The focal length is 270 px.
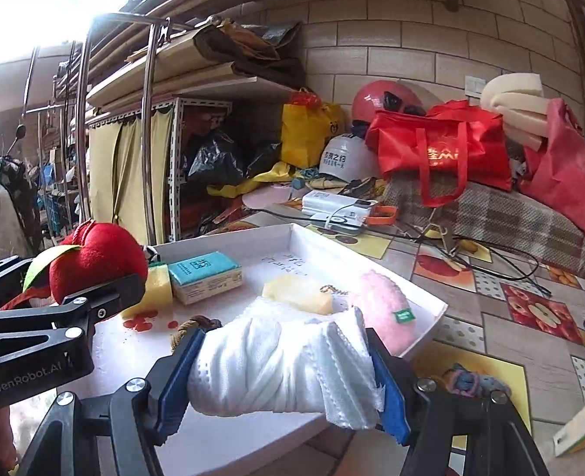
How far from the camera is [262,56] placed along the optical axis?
33.34 inches

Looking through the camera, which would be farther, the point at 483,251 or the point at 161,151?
the point at 161,151

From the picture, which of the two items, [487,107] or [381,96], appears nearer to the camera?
[487,107]

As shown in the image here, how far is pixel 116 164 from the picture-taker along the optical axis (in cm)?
117.4

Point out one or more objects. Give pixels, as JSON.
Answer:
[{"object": "white tray", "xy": [428, 338]}]

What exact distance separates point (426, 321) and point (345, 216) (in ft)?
1.120

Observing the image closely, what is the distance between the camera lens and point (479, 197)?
56.5cm

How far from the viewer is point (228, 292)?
0.921 ft

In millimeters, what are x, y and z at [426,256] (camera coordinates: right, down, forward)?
(231, 27, 422)

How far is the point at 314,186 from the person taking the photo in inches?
33.49

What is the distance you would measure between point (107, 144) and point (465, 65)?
1.753 m

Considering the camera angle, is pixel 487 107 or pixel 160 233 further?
pixel 160 233

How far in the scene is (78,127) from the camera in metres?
0.515

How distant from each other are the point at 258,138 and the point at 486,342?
1.185m

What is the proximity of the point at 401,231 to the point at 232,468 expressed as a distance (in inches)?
19.63

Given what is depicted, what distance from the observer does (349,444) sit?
133mm

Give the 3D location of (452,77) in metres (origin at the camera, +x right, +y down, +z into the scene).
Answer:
(0.605, -0.617, 0.747)

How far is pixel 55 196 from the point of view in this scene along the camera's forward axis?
6.599ft
